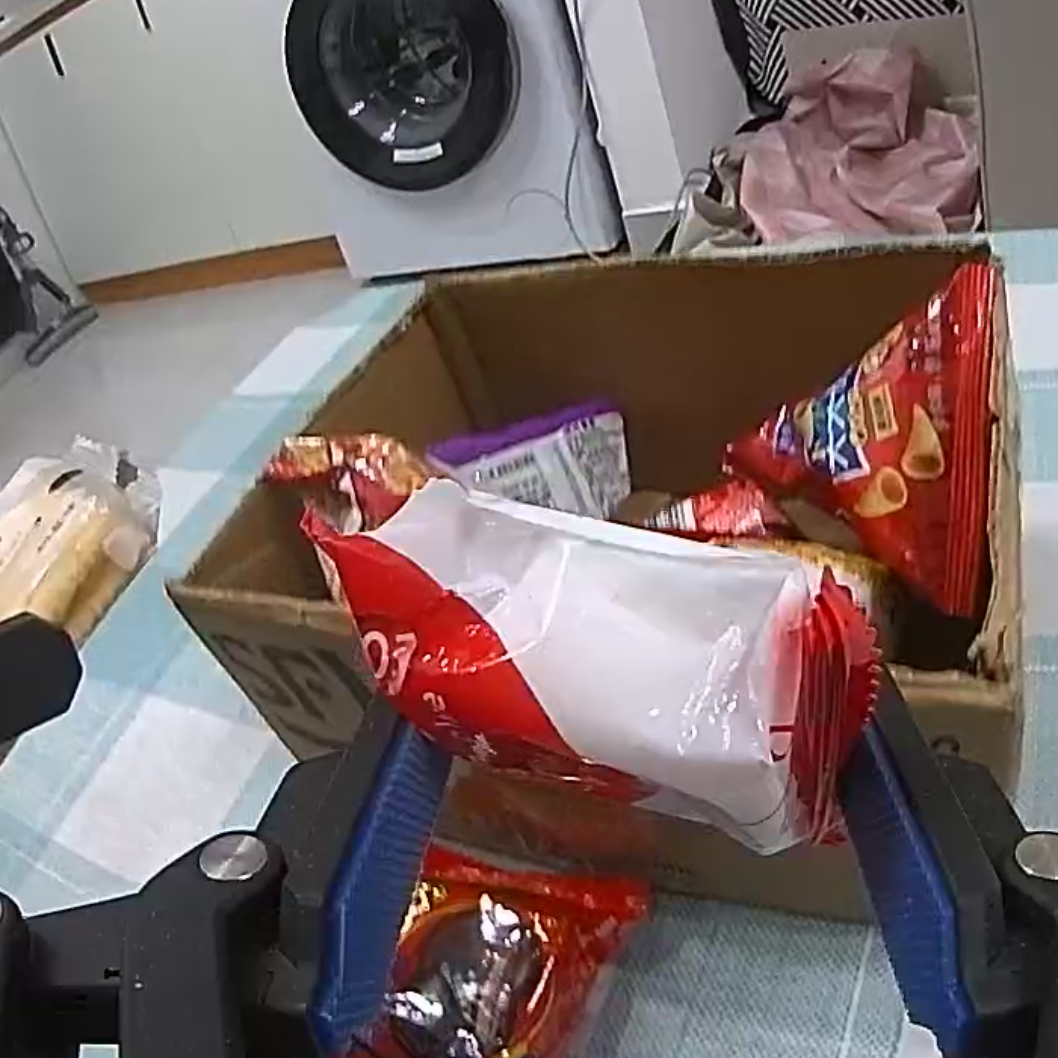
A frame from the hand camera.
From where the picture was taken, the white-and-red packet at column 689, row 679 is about 0.101 m away.
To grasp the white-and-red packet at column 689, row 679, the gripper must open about 0.032 m.
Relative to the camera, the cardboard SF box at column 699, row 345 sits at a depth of 0.338 m.
